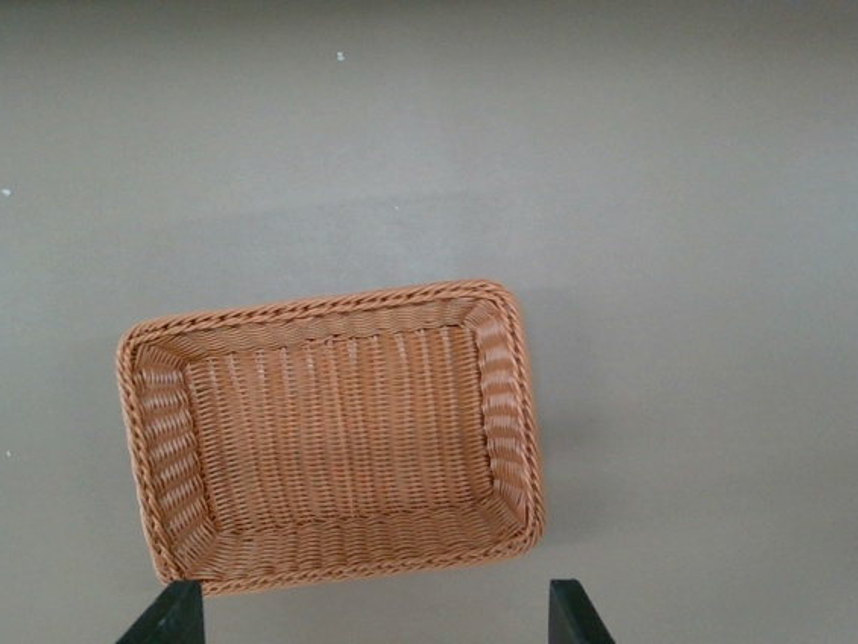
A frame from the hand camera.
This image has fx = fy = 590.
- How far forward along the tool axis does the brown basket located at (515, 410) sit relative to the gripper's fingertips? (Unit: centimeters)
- Something like 34.0 cm.
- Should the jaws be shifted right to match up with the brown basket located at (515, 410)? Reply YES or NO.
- YES
